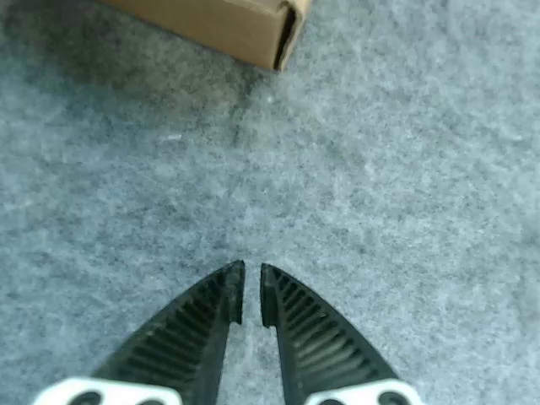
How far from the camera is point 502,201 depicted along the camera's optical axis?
5.47 inches

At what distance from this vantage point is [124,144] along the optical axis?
12.8 centimetres

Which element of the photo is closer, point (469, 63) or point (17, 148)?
point (17, 148)

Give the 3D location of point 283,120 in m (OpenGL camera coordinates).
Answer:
(0.002, 0.029, -0.133)

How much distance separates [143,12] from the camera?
12.7 cm

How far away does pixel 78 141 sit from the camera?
0.415 feet

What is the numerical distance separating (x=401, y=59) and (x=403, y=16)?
0.055ft

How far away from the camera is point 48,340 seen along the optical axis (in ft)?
0.39

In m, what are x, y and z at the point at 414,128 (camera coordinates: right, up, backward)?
(0.049, 0.027, -0.138)

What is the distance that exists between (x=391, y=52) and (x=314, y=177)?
5.5cm

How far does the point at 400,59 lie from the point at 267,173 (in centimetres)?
6.5

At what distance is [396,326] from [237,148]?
8.3 centimetres

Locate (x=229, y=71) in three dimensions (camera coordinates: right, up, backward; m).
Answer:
(-0.017, 0.046, -0.133)

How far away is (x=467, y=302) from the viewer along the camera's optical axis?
0.14 meters

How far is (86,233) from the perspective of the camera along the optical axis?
4.89 inches

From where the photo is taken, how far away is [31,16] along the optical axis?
12.7 cm

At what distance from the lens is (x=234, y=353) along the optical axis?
4.95 inches

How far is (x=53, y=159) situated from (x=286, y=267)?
85 mm

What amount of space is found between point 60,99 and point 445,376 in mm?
162
